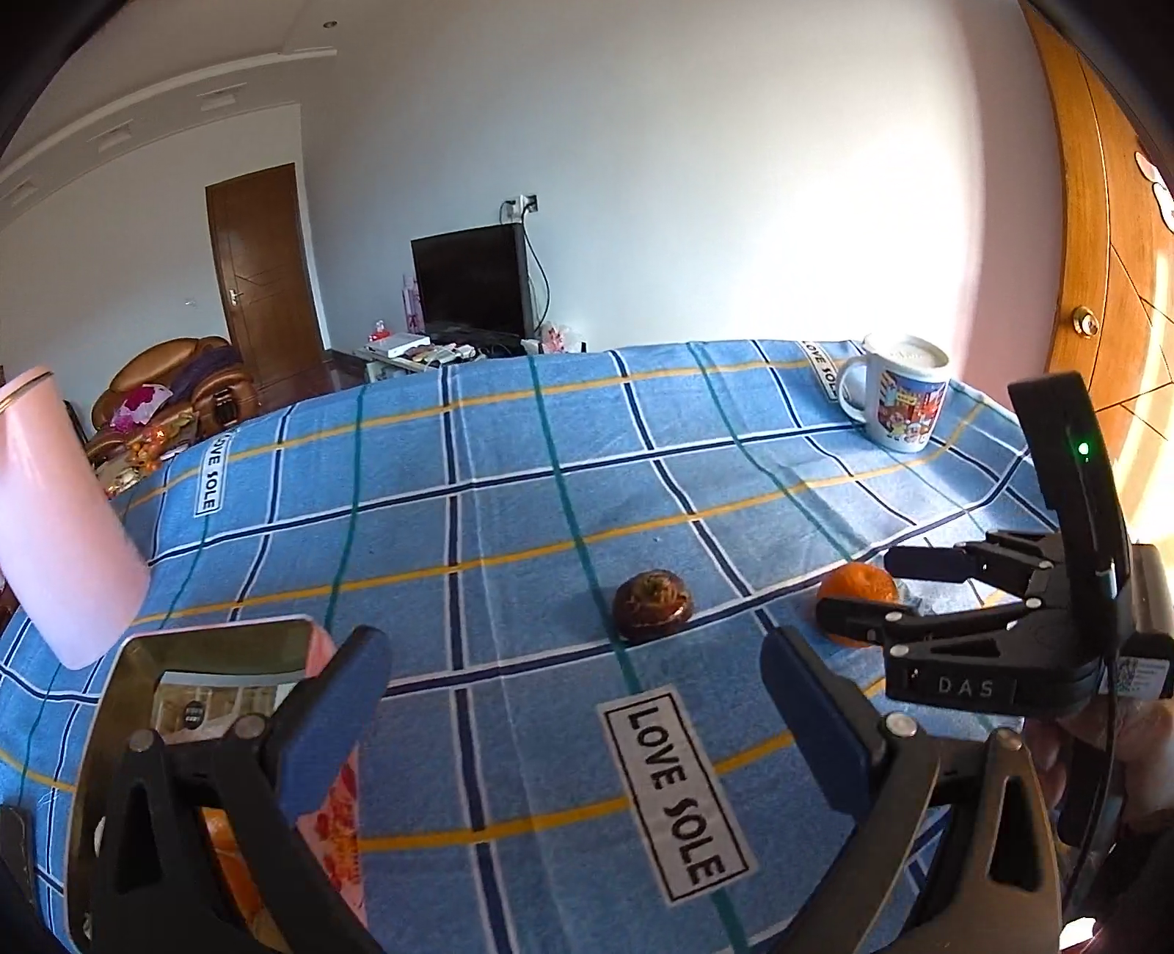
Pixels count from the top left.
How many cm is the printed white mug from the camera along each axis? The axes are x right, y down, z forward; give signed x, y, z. 29.5, -9.2, 32.1
